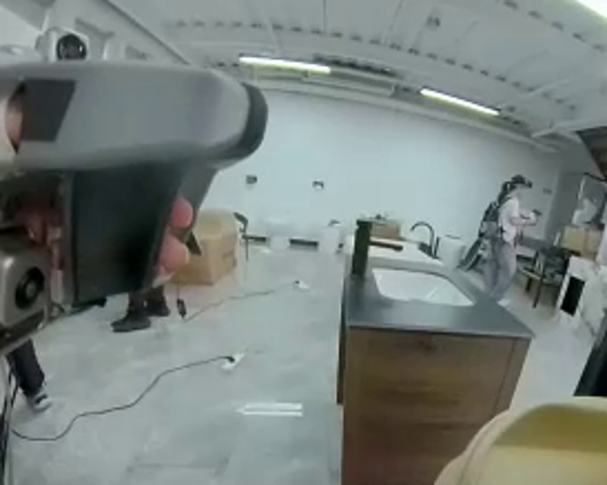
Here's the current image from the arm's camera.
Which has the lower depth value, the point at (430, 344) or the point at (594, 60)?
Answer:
point at (430, 344)
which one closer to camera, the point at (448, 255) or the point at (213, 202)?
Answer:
point at (448, 255)
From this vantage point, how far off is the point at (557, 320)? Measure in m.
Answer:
2.99
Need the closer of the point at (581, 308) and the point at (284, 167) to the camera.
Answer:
point at (581, 308)
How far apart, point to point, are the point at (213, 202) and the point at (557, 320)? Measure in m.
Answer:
5.68
